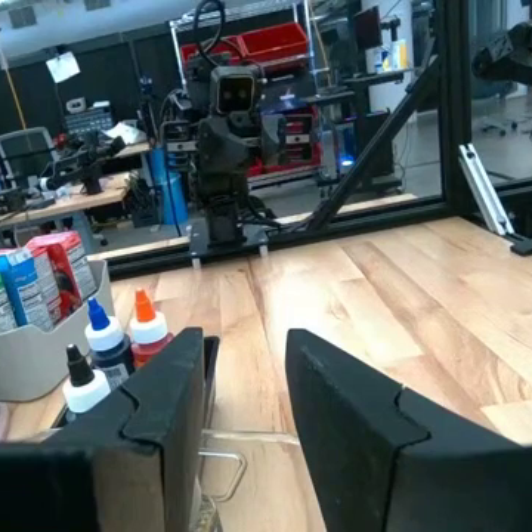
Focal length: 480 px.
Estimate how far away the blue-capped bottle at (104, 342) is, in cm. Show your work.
Real size ≈ 2.9 cm
Edge pixels: (90, 346), (127, 336)
Size in the image = √((127 − 90)² + (346 − 336)²) = 38 px
Depth = focal length × real size / size in the image = 480 × 2.9 / 38 = 36.6 cm
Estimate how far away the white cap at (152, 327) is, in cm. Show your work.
Real size ≈ 2.7 cm
Edge pixels: (132, 333), (166, 324)
Size in the image = √((166 − 132)² + (333 − 324)²) = 35 px
Depth = focal length × real size / size in the image = 480 × 2.7 / 35 = 37.0 cm
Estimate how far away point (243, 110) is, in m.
0.570
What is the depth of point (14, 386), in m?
0.476
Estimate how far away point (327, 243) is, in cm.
75.2
